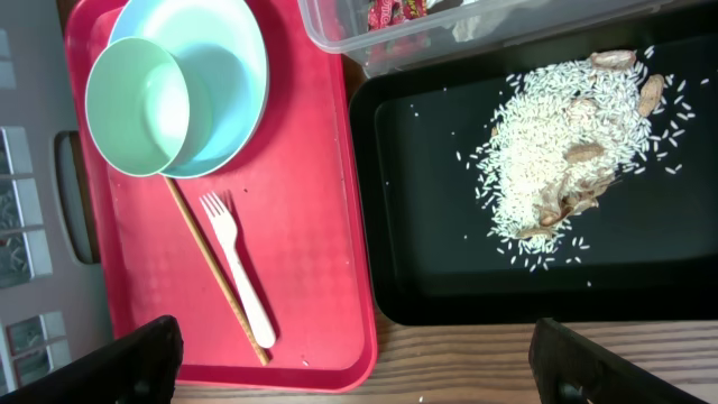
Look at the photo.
**Question:** Does reaching the black tray at column 444, row 281 mean moving the hand left or right?
**Answer:** Right.

**Question:** I'm aiming for the red tray at column 287, row 180: left or right from here?
**Answer:** Left.

**Question:** The black tray at column 444, row 281 is how far from the camera?
**Answer:** 29.9 cm.

**Question:** What distance separates the red tray at column 287, row 180 from the camera?
**Answer:** 33.2 cm.

